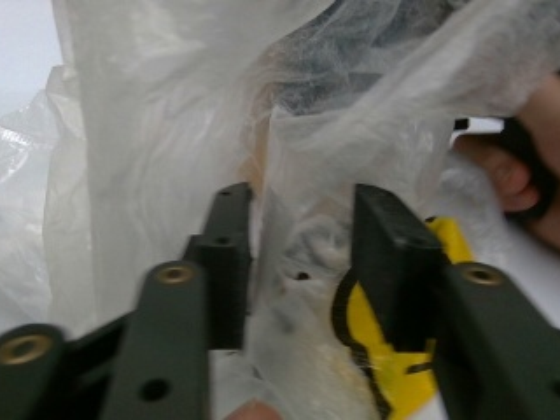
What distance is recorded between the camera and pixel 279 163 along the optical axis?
0.10m

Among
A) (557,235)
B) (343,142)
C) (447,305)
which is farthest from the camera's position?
(557,235)

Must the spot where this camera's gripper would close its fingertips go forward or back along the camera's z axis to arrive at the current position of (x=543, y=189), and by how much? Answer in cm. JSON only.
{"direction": "forward", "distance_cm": 9.3}

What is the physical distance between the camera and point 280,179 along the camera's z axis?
101 mm

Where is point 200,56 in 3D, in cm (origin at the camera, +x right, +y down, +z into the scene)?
(-2.2, -4.2, 10.4)

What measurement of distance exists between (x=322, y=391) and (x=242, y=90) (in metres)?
0.09

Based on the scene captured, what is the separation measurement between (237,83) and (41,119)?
141mm

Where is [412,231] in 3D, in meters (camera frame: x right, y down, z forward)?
(0.027, 0.004, 0.078)

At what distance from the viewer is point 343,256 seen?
0.11m

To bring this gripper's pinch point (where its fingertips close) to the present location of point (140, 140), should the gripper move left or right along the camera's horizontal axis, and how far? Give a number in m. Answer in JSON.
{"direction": "left", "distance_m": 0.046}

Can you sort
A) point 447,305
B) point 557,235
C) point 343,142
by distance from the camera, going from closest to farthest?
point 447,305 < point 343,142 < point 557,235

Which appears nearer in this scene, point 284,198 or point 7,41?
point 284,198

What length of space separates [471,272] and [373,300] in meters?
0.02

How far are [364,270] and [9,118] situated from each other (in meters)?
0.19

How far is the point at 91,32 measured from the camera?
104 mm

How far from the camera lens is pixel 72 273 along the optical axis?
13.8cm

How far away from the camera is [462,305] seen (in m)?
0.06

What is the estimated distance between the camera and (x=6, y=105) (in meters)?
0.19

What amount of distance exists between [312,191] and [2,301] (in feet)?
0.42

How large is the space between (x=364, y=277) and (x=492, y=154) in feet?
0.52

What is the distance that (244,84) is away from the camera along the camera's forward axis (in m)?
0.10

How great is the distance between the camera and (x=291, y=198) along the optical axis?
102mm

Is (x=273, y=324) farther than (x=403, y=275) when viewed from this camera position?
Yes

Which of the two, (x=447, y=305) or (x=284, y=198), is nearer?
(x=447, y=305)

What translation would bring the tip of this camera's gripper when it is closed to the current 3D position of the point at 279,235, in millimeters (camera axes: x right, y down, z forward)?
(-5, -1, -10)

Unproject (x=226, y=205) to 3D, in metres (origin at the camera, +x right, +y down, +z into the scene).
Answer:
(-0.013, -0.001, 0.091)

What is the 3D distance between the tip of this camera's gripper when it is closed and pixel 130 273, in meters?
0.05
